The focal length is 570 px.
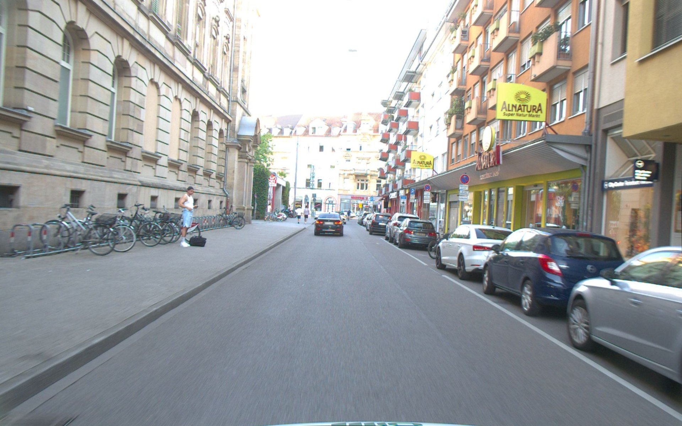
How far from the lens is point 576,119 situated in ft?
64.1

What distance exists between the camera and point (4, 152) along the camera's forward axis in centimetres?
1248

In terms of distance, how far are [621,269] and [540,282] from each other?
9.48 feet

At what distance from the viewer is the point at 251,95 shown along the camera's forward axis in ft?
142

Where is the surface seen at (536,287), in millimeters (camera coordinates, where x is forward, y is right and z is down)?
(9482, 3148, 1222)

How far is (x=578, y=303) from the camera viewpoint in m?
7.51

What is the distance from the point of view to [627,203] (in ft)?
57.3

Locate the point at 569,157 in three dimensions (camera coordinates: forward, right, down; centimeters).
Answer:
(1824, 711, -157)

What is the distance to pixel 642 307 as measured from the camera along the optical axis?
5973 millimetres

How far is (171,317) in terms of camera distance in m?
7.93

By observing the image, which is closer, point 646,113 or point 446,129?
point 646,113

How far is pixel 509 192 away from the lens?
89.1 feet

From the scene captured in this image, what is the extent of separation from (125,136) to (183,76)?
20.6 feet

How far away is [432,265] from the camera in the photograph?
18276 mm

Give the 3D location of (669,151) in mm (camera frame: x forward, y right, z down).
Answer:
(14122, 7954, -1377)

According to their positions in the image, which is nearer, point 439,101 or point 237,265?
point 237,265

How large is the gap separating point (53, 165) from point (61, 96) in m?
1.86

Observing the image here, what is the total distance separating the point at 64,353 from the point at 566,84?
1961 centimetres

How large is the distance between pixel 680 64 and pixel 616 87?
199 inches

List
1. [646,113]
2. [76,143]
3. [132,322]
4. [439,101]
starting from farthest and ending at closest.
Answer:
1. [439,101]
2. [76,143]
3. [646,113]
4. [132,322]

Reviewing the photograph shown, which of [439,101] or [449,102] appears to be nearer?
[449,102]

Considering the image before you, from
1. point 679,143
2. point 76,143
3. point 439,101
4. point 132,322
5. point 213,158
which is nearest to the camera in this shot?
point 132,322

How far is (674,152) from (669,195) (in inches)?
39.7
